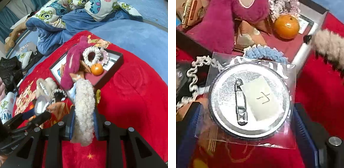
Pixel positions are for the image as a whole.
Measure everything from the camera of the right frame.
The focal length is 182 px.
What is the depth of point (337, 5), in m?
0.42
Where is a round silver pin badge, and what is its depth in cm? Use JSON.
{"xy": [249, 99], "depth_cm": 10.6}
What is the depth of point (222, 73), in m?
0.11
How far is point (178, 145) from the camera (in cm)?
7.2
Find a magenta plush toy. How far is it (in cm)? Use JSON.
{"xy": [237, 1], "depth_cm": 23.5}
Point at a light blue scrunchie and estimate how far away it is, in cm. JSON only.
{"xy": [265, 53], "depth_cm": 23.6}
